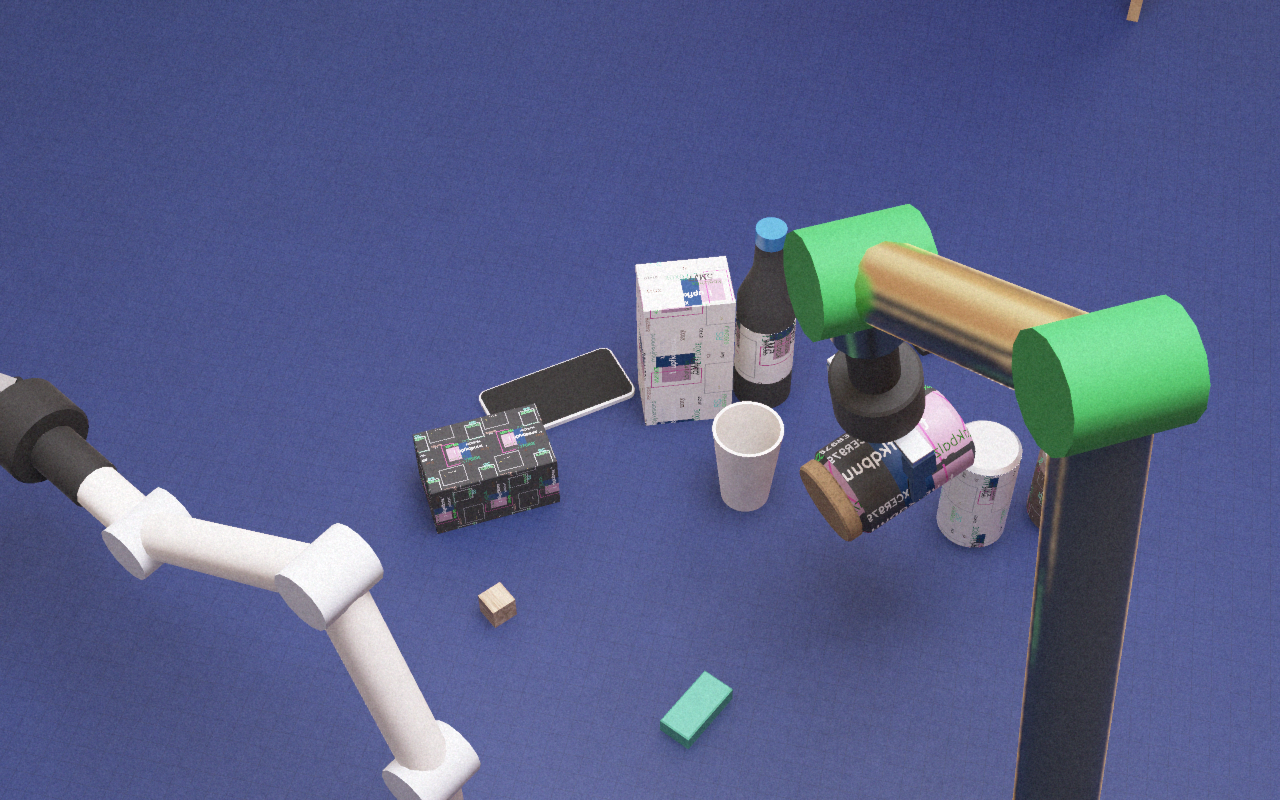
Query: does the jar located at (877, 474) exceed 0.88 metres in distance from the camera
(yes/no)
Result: yes
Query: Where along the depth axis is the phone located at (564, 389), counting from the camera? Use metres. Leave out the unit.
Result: 1.83
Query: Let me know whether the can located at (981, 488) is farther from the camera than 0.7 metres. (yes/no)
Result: yes
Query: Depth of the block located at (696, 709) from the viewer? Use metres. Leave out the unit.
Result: 1.58
